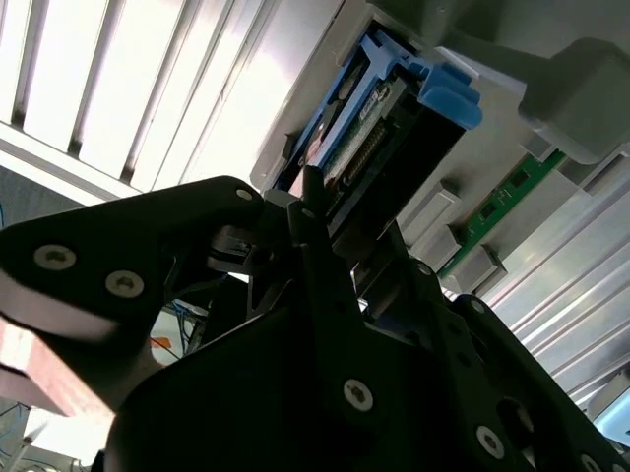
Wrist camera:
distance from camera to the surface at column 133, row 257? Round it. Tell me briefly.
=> The camera is 7 centimetres from the surface at column 133, row 257.
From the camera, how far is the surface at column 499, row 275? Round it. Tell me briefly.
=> Estimated at 29 centimetres.
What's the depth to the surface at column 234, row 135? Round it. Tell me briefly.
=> It's 27 centimetres away.
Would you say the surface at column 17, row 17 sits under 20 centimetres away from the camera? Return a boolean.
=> False
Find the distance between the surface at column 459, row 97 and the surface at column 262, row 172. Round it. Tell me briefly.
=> About 19 centimetres.
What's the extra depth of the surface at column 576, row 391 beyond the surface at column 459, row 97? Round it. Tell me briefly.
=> The surface at column 576, row 391 sits 29 centimetres further back.
